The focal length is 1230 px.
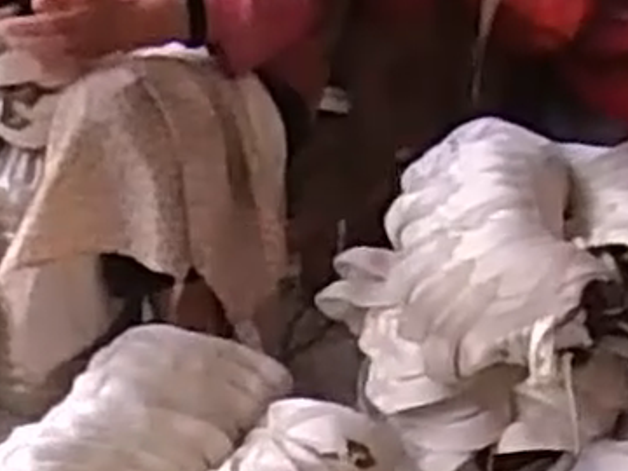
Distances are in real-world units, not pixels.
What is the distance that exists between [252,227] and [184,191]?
0.343 feet

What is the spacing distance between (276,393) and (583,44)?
3.008 ft

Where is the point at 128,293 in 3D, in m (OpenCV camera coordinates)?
(-0.222, 0.072, 1.510)

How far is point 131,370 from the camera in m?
1.36

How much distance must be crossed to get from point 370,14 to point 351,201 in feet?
0.90

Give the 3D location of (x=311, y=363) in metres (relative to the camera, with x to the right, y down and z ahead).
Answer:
(-0.003, 0.165, 1.576)

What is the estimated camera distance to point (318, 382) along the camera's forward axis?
5.086ft

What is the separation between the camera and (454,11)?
6.774ft

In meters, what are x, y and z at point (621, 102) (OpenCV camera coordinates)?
(0.515, -0.225, 2.036)

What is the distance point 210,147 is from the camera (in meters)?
1.41

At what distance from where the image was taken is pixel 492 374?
1.30 m

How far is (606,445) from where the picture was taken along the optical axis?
1.28 metres

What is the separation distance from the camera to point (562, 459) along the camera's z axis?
130.3cm

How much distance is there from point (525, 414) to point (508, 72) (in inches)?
35.96

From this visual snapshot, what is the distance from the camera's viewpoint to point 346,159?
185.9 centimetres

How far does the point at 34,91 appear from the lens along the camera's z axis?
1382mm

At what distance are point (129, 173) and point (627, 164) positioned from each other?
1.877 feet

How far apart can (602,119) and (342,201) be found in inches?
19.91
